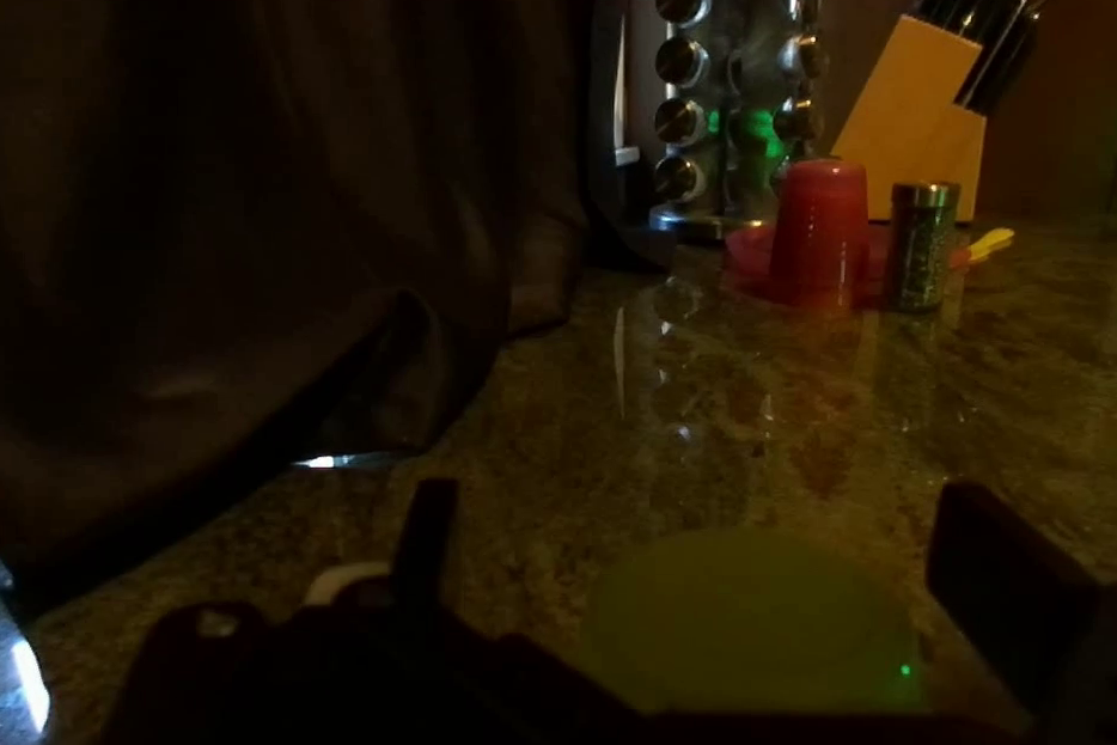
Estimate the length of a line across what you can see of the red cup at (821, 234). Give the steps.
Physical span: about 7.0 cm
Endpoints: (773, 231), (869, 237)
Span in the image = sqrt((869 - 773)^2 + (237 - 231)^2) = 96 px
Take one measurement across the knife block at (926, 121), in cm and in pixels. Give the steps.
Physical span: about 14.1 cm
Endpoints: (850, 112), (984, 129)
Span in the image = sqrt((984 - 850)^2 + (129 - 112)^2) = 135 px
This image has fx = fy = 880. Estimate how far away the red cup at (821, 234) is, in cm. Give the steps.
Distance from the camera = focal length * physical span / span in the image = 880 * 7.0 / 96 = 64.2 cm
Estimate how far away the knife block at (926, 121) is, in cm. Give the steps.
Distance from the camera = focal length * physical span / span in the image = 880 * 14.1 / 135 = 91.9 cm
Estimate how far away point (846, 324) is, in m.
0.623
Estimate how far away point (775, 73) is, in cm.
86.2
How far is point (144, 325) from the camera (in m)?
0.405
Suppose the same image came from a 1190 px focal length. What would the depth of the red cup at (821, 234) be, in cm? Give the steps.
Distance from the camera = focal length * physical span / span in the image = 1190 * 7.0 / 96 = 86.8 cm
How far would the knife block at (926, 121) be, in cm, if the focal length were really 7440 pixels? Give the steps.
Distance from the camera = focal length * physical span / span in the image = 7440 * 14.1 / 135 = 777.1 cm
